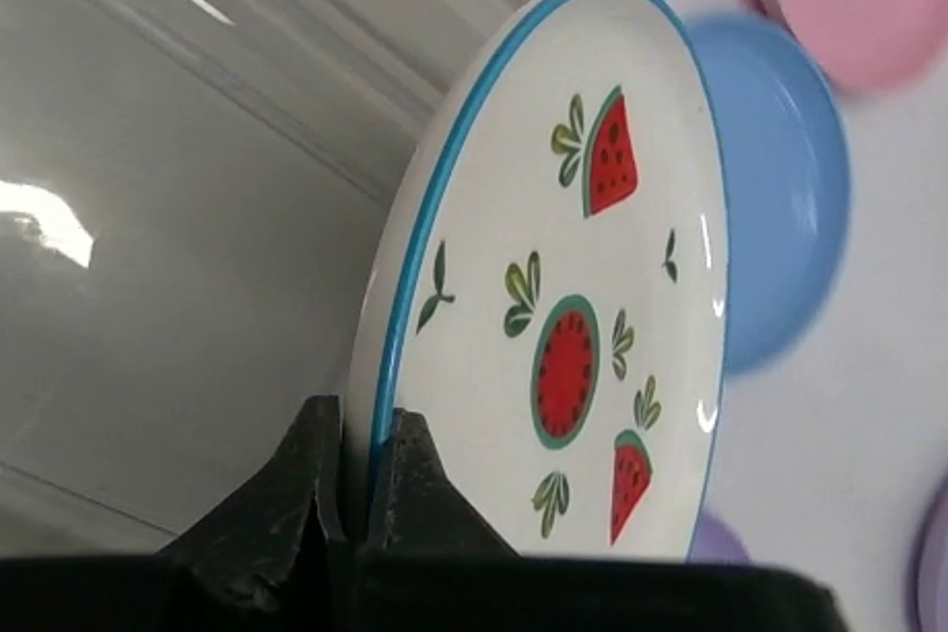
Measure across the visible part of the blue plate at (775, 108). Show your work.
Physical size ~ 19.0 cm
Edge pixels: (761, 19), (795, 338)
Apparent size = sqrt((795 - 761)**2 + (338 - 19)**2) = 321 px
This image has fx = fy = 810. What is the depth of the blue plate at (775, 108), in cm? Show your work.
Depth = focal length * physical size / apparent size = 810 * 19.0 / 321 = 47.9 cm
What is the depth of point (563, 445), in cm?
21.5
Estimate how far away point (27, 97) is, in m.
0.304
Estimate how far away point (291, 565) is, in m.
0.075
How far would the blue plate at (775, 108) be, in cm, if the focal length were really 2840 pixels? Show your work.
Depth = focal length * physical size / apparent size = 2840 * 19.0 / 321 = 168.1 cm
